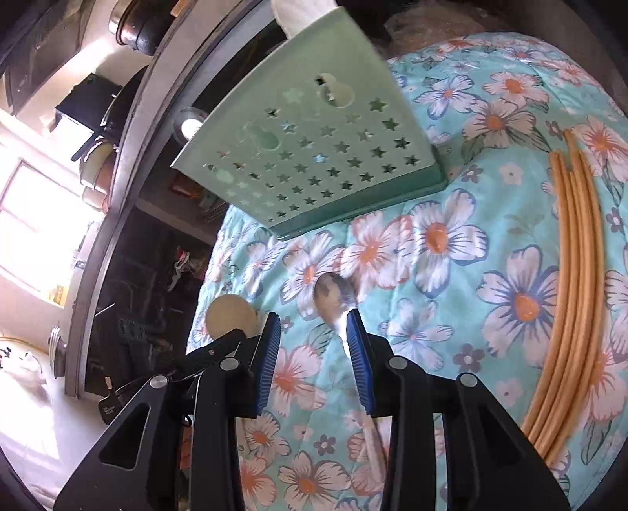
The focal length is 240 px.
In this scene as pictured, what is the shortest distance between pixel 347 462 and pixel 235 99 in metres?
0.250

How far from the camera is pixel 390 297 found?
0.154m

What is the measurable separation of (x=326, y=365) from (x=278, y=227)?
0.146 meters

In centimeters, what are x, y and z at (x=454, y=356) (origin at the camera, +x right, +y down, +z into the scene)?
(8.1, 5.5, 11.1)

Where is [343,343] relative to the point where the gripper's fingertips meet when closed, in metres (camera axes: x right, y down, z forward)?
(0.022, 0.024, 0.037)

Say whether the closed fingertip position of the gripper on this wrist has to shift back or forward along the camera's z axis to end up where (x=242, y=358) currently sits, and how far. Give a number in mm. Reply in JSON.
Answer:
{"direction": "back", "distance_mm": 48}

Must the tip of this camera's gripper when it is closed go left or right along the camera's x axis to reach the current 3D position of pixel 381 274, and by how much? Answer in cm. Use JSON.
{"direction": "right", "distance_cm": 4.8}

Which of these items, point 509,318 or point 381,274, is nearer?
point 509,318

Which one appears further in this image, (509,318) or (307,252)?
(307,252)

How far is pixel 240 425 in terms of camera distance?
0.193m

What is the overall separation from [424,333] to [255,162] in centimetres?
16.7

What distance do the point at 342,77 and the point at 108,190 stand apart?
1143mm

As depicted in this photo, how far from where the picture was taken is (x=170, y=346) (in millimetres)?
1324

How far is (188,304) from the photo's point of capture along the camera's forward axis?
56.24 inches

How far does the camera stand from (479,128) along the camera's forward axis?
0.458 feet

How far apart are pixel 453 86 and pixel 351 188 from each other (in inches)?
6.63

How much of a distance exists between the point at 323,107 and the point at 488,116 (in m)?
0.145

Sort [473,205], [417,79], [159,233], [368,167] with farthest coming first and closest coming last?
[159,233]
[417,79]
[368,167]
[473,205]

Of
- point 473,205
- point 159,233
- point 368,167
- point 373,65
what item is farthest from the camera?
point 159,233

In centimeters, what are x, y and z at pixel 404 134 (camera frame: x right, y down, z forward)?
(5.9, -7.9, 13.1)

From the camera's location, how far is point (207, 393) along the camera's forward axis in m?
0.059

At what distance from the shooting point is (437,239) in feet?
0.466

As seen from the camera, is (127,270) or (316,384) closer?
(316,384)

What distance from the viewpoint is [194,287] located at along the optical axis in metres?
1.230

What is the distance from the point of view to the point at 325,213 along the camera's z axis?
0.706ft

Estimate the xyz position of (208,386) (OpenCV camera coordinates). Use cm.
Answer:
(-3.2, 3.9, 6.2)

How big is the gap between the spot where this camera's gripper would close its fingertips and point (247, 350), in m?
0.050
